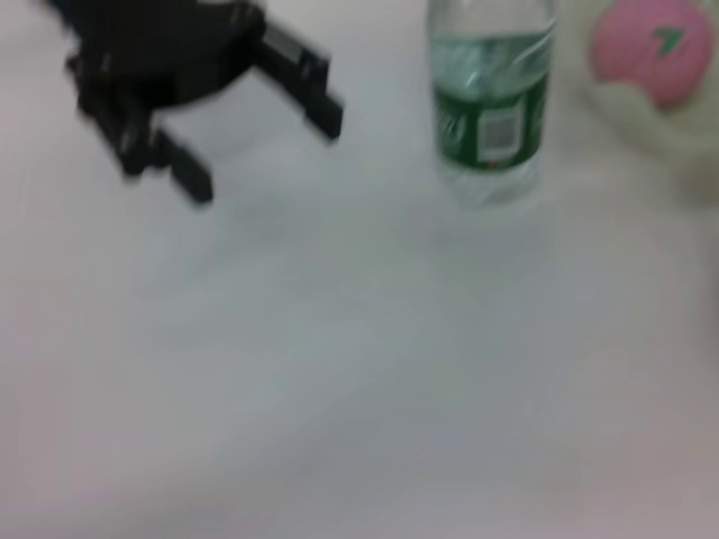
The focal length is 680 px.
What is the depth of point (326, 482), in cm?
31.3
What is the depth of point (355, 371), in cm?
34.4
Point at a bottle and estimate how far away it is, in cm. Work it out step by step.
Pixel: (490, 45)
Edge pixels: (435, 103), (544, 103)
Apparent span = 544 − 435 = 109 px
True span ≈ 5.4 cm
Distance = focal length × true span ÷ apparent span = 680 × 5.4 ÷ 109 = 33.7 cm
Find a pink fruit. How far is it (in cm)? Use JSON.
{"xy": [649, 44], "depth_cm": 38.3}
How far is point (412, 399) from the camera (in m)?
0.33
